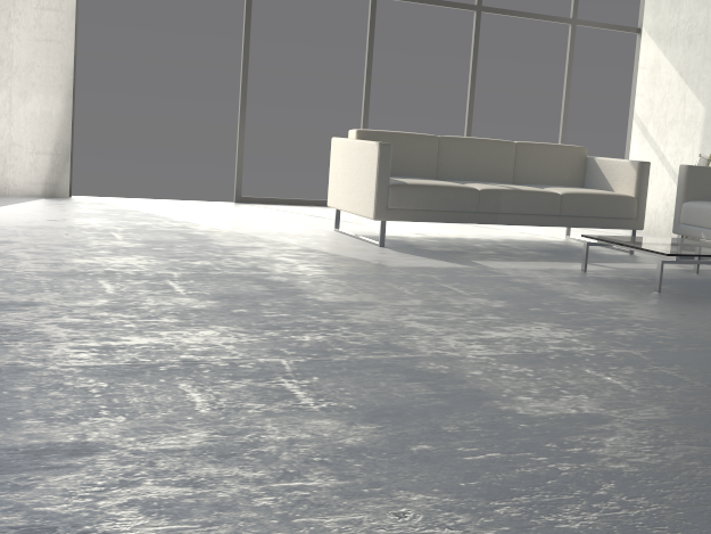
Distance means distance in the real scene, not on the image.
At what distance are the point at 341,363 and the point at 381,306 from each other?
972 mm

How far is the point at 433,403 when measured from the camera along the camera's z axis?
251 cm

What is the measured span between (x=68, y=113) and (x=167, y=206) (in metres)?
0.96

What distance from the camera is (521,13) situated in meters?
8.65

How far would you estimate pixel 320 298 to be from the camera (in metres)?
3.91

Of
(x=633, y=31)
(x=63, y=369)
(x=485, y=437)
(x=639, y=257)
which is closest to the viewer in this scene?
(x=485, y=437)

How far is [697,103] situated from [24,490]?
6504 millimetres

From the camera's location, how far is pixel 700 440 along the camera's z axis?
233cm

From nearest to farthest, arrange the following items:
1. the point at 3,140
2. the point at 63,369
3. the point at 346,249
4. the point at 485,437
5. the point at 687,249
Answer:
the point at 485,437 < the point at 63,369 < the point at 687,249 < the point at 346,249 < the point at 3,140

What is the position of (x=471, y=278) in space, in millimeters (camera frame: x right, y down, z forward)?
(550, 54, 4749)

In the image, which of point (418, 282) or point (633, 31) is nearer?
point (418, 282)

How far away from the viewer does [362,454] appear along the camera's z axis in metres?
2.09

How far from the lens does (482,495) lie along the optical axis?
74.4 inches

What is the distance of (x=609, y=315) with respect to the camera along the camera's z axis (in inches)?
156

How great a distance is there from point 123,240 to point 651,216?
14.2 ft

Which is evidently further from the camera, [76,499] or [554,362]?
[554,362]

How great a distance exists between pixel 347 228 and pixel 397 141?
72 cm

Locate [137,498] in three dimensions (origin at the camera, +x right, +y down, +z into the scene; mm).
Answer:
(-377, 401, 1788)

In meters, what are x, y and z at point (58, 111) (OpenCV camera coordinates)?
(-2.09, -1.10, 7.29)

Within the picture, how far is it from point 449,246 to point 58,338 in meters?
3.39

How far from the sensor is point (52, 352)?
9.17 feet

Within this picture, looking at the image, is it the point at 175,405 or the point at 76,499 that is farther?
the point at 175,405

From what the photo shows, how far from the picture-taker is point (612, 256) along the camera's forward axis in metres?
6.10
